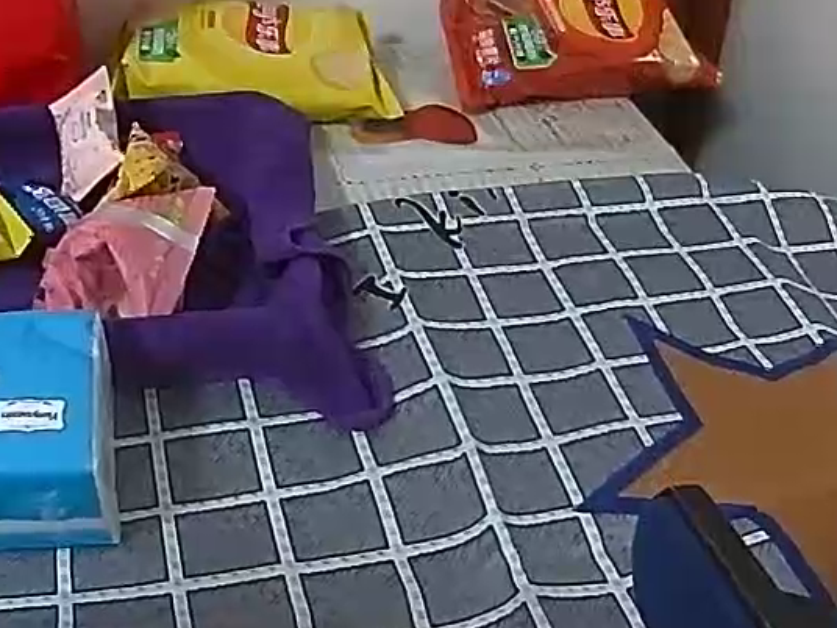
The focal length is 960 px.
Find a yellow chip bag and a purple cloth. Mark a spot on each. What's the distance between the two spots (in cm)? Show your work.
Yellow chip bag: pixel (305, 58), depth ~ 62.2 cm
Purple cloth: pixel (261, 311), depth ~ 41.5 cm
Gap in the image plane ~ 14.9 cm
Depth gap = 62.2 - 41.5 = 20.7 cm
Total distance = sqrt(gap in the image plane**2 + depth gap**2) = sqrt(14.9**2 + 20.7**2) = 25.5 cm
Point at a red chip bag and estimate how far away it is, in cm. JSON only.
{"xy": [531, 36], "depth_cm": 65.0}
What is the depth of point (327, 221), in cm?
52.4
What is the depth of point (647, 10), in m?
0.67
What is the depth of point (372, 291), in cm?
47.9
